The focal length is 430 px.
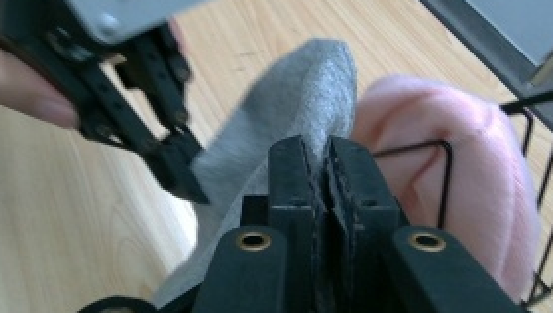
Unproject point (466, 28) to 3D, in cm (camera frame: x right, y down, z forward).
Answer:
(70.5, -47.4, 157.1)

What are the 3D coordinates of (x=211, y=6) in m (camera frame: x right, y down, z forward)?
(-0.080, -0.184, 0.524)

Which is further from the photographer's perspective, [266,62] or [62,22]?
[266,62]

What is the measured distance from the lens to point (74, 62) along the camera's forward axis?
18.4cm

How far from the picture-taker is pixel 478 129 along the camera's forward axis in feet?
0.653

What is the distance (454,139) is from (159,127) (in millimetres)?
284

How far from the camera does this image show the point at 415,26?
566 millimetres

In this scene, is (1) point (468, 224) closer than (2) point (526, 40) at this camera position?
Yes

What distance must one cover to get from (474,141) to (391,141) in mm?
58

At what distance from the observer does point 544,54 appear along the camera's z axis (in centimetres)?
137.6

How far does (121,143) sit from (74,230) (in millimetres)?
165

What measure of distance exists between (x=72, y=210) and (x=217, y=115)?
15.8cm

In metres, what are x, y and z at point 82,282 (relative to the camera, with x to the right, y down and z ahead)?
(-0.145, 0.094, 0.324)

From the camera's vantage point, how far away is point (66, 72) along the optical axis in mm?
186

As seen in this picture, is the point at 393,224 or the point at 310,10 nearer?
the point at 393,224

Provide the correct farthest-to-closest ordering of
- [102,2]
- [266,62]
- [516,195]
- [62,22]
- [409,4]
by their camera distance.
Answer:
[409,4] > [266,62] > [516,195] > [62,22] > [102,2]

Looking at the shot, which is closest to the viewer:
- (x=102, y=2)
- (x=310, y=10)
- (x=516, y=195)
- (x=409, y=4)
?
(x=102, y=2)

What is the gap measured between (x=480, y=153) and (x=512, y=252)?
0.175ft

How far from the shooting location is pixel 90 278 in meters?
0.327

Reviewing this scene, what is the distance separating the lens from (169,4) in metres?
0.153

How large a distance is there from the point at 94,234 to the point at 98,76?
0.626ft

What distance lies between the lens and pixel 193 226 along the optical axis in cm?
36.2

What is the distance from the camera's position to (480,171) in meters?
0.206
